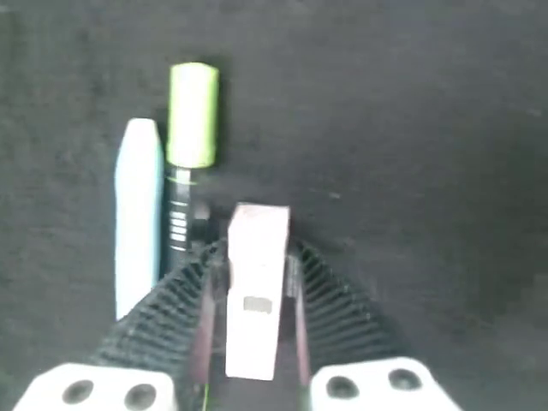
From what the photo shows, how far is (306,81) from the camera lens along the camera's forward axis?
104 millimetres

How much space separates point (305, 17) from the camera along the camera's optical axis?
0.318 feet

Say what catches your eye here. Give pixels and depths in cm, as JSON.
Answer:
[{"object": "pale pink eraser block", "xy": [255, 291], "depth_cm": 12.4}, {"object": "highlighter", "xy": [193, 116], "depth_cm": 10.6}]

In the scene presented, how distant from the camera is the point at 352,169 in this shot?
11.4 cm

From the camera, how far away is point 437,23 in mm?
96

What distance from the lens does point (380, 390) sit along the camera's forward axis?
0.075 m

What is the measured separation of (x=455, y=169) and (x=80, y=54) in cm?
10.9

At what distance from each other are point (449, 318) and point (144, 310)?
0.103 metres

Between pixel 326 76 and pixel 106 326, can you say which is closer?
pixel 326 76

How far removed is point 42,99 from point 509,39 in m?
0.126

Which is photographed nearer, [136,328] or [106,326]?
[136,328]

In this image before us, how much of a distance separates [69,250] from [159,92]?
0.217 feet

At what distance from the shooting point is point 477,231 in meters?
0.121

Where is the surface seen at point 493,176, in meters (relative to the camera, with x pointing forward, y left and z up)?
(0.112, -0.062, 0.008)

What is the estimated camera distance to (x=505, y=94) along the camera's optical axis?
102 mm

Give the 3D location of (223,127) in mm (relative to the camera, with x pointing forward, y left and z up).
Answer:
(111, 17, 23)

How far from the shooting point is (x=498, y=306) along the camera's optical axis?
133mm
